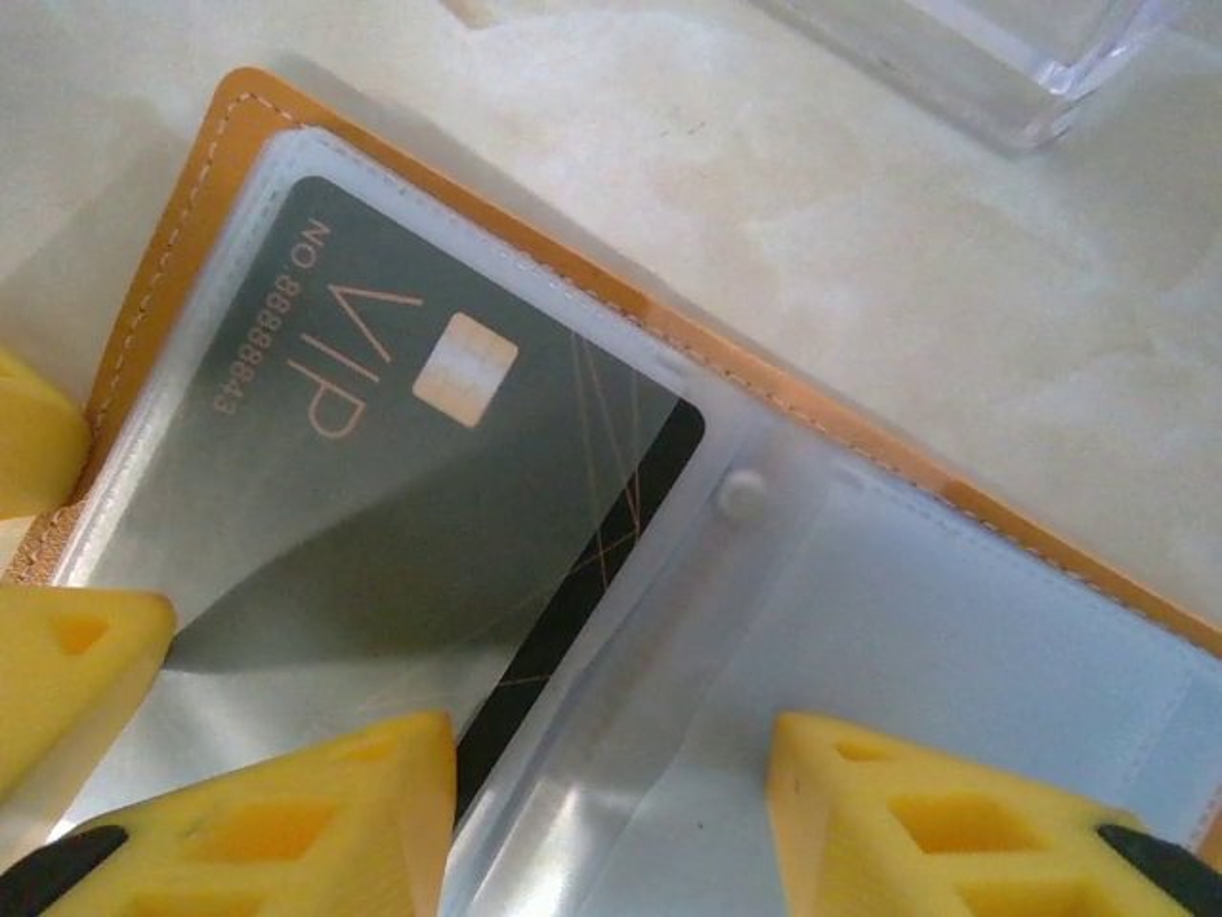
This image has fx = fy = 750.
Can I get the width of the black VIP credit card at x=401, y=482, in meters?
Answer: ~0.054 meters
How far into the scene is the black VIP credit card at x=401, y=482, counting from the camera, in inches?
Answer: ~3.5 inches
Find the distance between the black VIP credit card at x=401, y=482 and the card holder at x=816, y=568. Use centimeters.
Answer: ~5.0 centimeters
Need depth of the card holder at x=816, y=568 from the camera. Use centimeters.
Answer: ~9.0 centimeters
